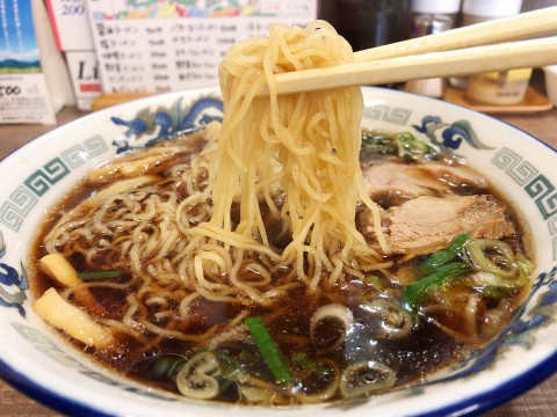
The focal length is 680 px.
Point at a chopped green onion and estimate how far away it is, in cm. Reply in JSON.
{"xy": [269, 350], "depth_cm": 20.4}
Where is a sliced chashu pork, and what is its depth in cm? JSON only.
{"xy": [443, 221], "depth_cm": 25.5}
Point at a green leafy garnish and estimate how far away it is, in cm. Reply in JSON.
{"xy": [431, 283], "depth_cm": 22.4}
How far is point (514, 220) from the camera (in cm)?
24.9
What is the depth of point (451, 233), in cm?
24.9
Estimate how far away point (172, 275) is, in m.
0.234
